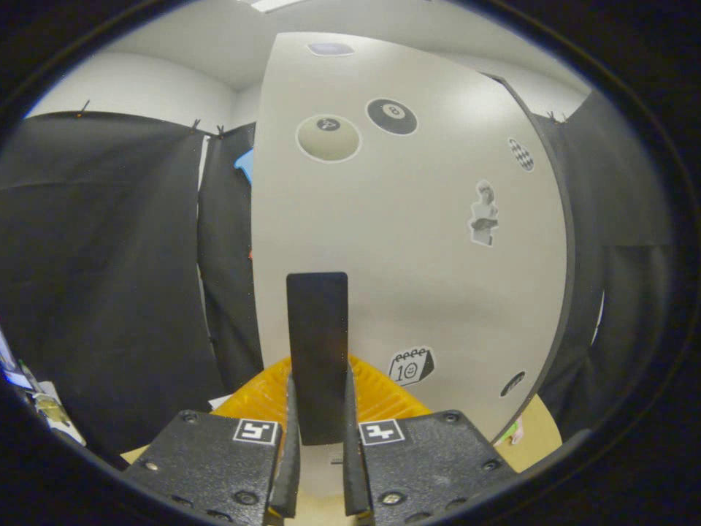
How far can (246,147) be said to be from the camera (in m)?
1.03

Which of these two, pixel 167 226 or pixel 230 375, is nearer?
pixel 167 226

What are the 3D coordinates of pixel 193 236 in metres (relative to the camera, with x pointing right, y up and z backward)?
(-0.779, 0.164, -1.006)

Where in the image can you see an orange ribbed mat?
(263, 394)

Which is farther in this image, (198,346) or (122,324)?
(198,346)

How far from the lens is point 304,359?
11.2cm

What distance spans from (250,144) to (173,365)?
52.60 inches

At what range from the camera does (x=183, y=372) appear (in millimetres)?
832

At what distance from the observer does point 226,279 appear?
1.05m

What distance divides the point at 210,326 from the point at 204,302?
15.4cm

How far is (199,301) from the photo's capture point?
1.01 meters

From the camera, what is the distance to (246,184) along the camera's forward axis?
1044mm

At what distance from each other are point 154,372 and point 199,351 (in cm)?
29.6

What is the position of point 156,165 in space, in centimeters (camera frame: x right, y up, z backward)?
(-89.9, 56.3, -77.0)

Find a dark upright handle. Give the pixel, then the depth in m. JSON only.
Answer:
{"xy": [318, 343], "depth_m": 0.115}

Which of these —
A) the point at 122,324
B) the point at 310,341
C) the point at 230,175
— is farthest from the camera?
the point at 230,175

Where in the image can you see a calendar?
[411, 365]

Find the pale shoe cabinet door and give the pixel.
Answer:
[428, 241]

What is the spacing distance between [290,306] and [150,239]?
109.2 cm

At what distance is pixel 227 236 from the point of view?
1.06 meters

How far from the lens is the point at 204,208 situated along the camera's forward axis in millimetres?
1064
